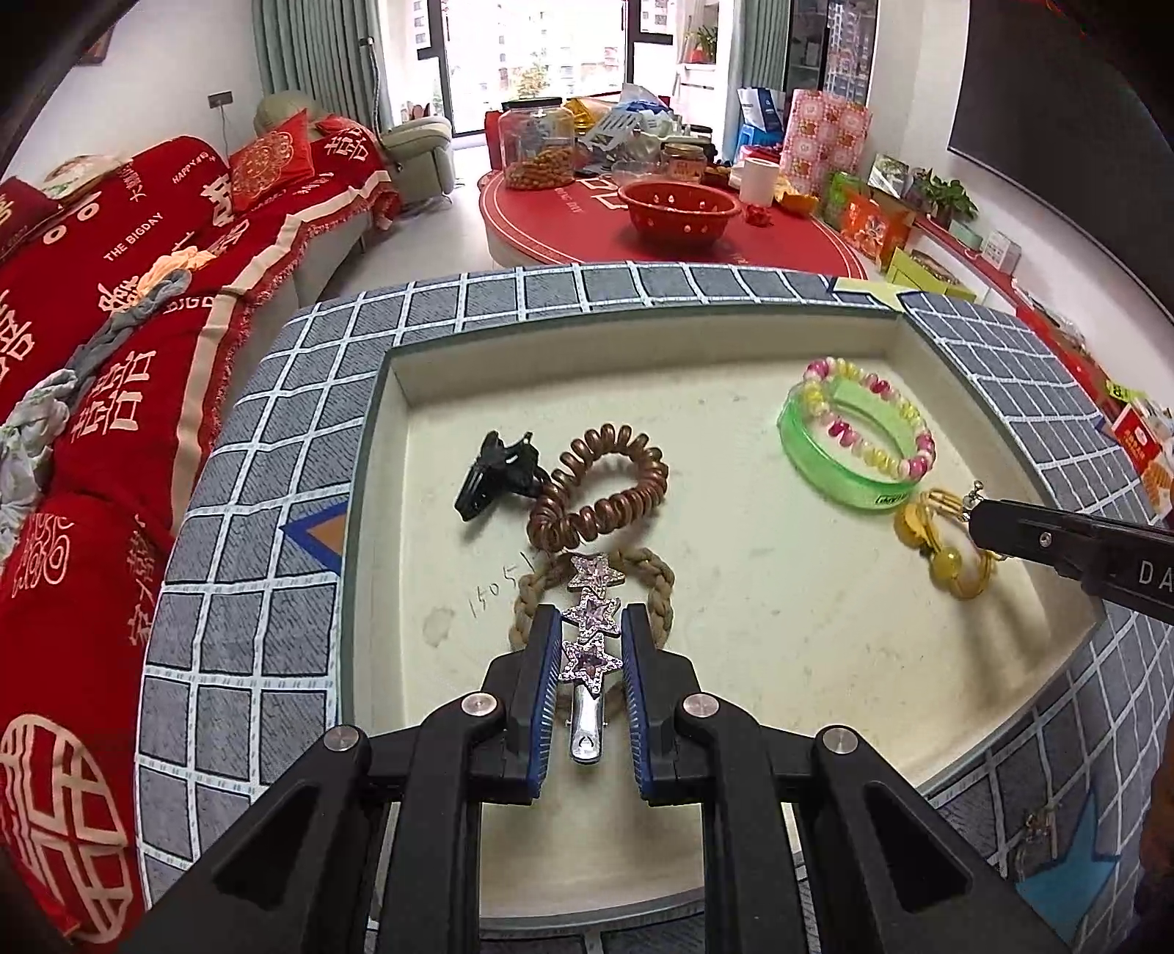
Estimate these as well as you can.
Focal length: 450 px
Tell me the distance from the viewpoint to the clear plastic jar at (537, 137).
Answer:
83.4 cm
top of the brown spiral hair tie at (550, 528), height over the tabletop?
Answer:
2.5 cm
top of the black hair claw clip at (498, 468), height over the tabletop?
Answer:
2.3 cm
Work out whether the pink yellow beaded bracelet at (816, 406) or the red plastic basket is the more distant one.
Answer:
the red plastic basket
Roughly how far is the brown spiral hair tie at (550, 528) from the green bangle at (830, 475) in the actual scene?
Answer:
11.2 cm
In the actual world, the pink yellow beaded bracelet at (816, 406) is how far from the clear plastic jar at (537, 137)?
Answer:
110.1 cm
